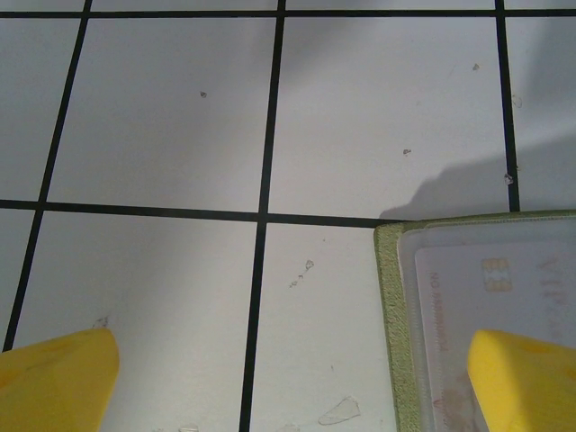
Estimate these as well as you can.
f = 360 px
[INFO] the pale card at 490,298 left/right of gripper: Right
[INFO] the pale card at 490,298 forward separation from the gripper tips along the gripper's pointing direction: 0.04 meters
